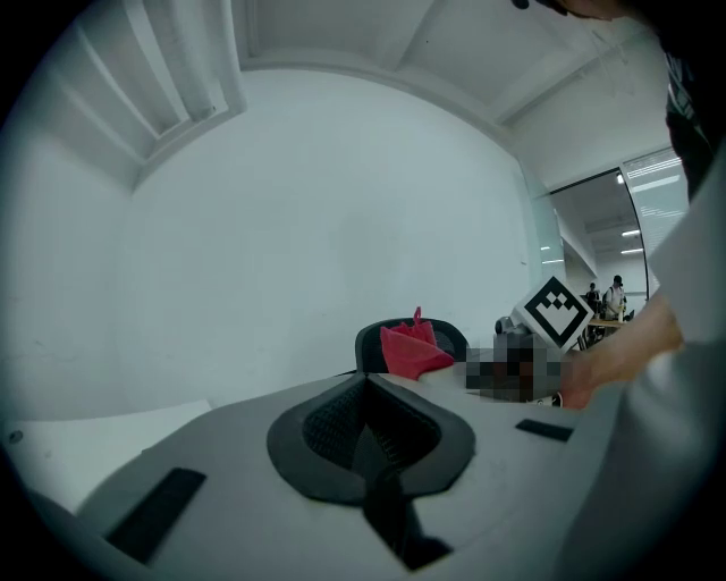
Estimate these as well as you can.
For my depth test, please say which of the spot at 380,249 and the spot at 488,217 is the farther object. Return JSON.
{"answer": "spot at 488,217"}
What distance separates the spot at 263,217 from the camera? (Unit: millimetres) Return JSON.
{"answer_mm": 540}
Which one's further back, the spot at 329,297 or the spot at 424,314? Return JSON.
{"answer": "spot at 424,314"}
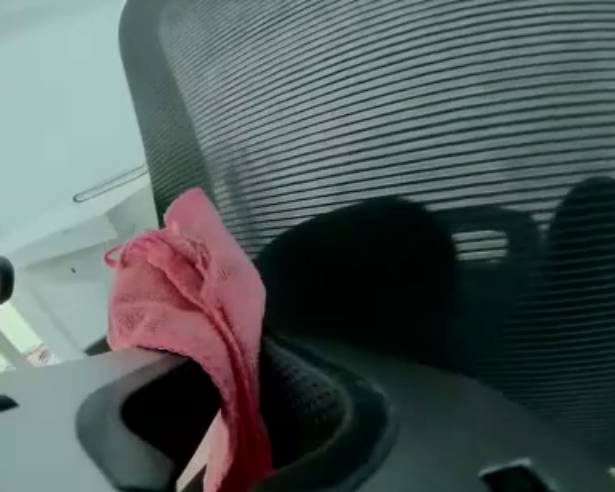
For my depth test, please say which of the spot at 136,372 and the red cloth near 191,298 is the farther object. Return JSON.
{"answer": "red cloth near 191,298"}
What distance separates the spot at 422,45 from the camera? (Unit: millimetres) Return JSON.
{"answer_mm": 93}
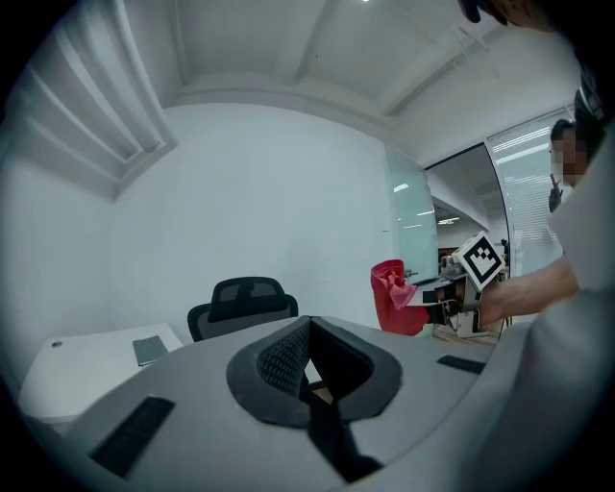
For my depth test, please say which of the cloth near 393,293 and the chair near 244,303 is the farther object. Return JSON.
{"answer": "chair"}
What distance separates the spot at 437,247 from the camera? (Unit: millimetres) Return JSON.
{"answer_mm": 1562}
